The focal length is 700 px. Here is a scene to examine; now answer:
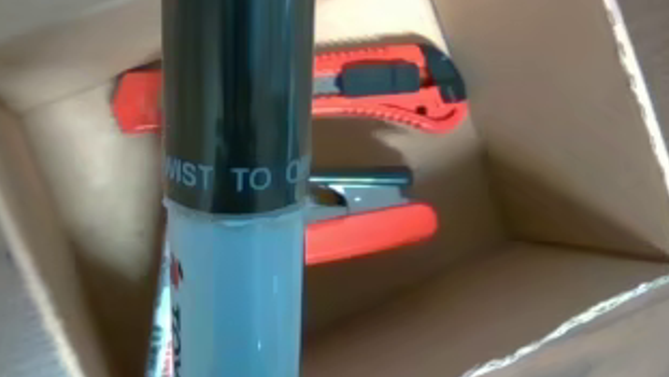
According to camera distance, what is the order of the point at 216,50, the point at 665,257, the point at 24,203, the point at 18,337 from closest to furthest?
the point at 216,50 < the point at 24,203 < the point at 665,257 < the point at 18,337

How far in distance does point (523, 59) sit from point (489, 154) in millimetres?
58

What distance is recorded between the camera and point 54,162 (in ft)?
0.882

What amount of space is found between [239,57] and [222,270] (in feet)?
0.070

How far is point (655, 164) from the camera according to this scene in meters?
0.232

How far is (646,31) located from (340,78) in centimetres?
15.1

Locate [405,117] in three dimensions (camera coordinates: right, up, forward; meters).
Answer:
(0.028, 0.030, 0.309)

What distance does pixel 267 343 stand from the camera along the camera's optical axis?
2.89 inches

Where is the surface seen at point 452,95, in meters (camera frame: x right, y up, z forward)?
(0.048, 0.039, 0.313)

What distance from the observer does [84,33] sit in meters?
0.205

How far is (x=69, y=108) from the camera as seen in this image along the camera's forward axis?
270 mm

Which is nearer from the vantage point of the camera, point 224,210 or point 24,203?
point 224,210

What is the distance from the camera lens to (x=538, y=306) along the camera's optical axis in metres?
0.245

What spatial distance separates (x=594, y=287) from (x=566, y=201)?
0.048 meters

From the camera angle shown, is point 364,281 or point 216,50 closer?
point 216,50

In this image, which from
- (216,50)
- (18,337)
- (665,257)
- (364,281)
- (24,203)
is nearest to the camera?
(216,50)

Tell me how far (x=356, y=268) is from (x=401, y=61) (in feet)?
0.294

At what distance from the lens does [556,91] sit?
264 mm

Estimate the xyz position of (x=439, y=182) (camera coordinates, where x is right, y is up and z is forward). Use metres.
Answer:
(0.044, 0.003, 0.319)

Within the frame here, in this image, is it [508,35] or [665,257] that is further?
[508,35]

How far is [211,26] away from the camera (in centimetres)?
6.6

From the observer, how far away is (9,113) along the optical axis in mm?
250

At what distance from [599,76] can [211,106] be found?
0.199m
